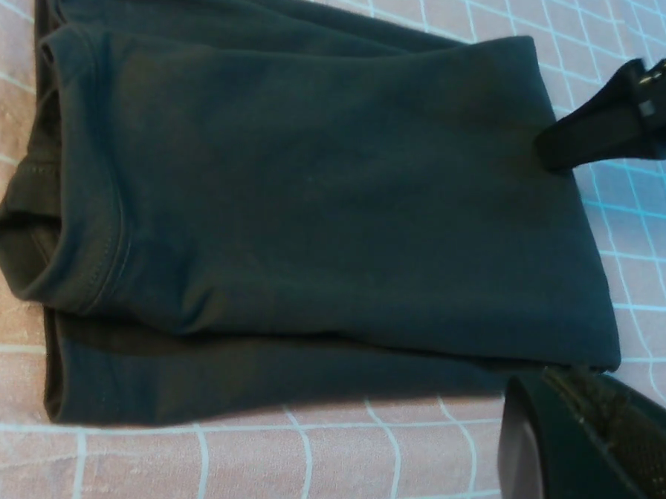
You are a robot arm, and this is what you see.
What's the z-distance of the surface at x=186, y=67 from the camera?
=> Approx. 0.363 m.
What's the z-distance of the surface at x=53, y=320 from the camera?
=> Approx. 0.277 m.
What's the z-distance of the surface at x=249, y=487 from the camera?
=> Approx. 0.297 m.
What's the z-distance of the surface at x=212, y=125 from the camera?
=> Approx. 0.353 m.
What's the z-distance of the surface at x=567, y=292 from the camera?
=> Approx. 0.430 m.
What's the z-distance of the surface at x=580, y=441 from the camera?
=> Approx. 0.095 m.
